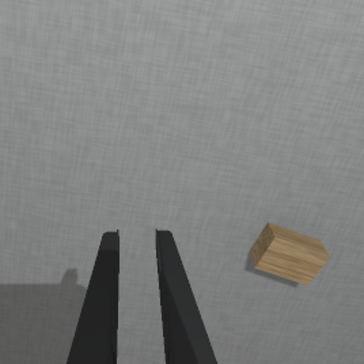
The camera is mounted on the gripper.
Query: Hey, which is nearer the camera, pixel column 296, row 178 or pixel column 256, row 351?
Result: That's pixel column 296, row 178.
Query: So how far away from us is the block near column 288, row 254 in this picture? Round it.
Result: That's 25 centimeters.
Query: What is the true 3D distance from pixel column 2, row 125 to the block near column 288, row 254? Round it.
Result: It comes to 17 centimeters.
